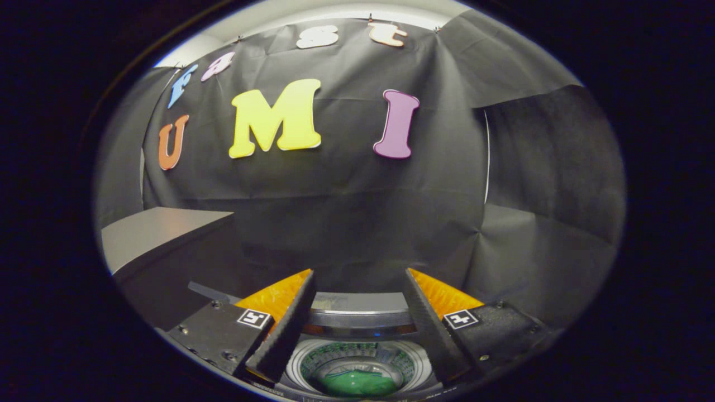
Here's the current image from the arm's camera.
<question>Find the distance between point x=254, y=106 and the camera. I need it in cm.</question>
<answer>46.7 centimeters</answer>
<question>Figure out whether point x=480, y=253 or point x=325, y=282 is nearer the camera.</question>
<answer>point x=480, y=253</answer>
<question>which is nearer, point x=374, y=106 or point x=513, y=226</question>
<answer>point x=513, y=226</answer>
